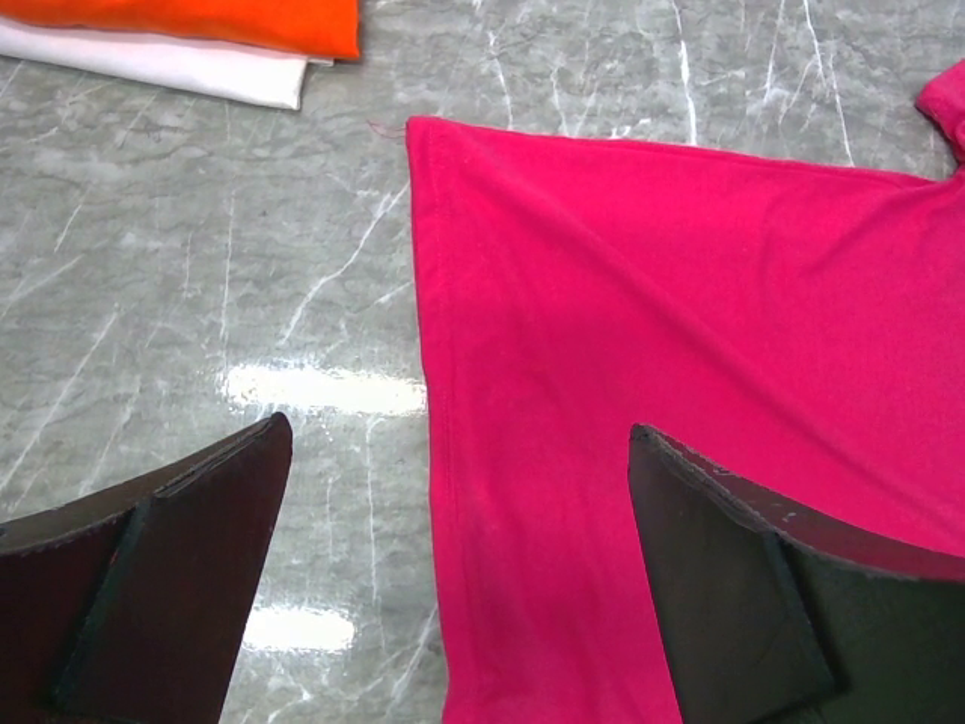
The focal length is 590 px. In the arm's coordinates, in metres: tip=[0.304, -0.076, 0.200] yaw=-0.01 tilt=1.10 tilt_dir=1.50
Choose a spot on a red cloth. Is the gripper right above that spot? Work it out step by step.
Red cloth: pixel (765, 309)
Spot straight below the gripper: (429, 467)
Offset right in the picture ≈ 0.203 m
Offset up in the picture ≈ 0.098 m
Picture right, in the arm's axes = (cos(yaw), sin(yaw)) = (cos(-0.01), sin(-0.01)) = (1.000, -0.010)
Picture up, in the arm's axes = (-sin(yaw), cos(yaw)) = (0.010, 1.000)
Move = offset right × picture right + offset up × picture up = 0.203 × (1.000, -0.010) + 0.098 × (0.010, 1.000) = (0.204, 0.096) m
Goal = tip + move = (0.304, -0.076) + (0.204, 0.096) = (0.508, 0.020) m
Length of the move = √(0.204² + 0.096²) = 0.225 m
Lined up (within 0.02 m)? 0.225 ≥ 0.02, so no
